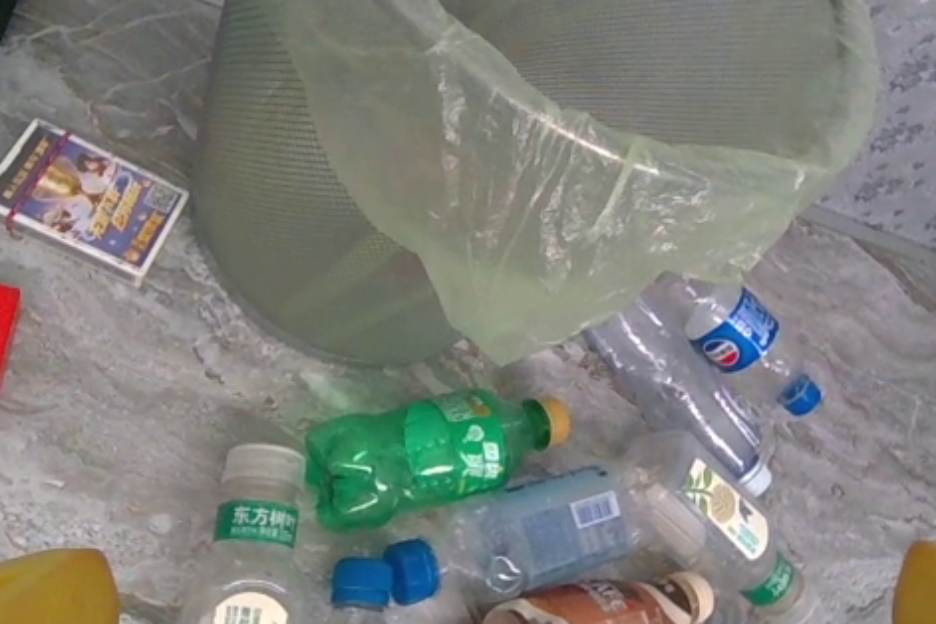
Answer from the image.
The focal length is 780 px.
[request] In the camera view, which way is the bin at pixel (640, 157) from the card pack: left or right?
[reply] Right
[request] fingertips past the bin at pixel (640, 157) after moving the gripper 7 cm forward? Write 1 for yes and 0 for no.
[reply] 0
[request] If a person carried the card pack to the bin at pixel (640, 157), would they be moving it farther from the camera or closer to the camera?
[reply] Closer
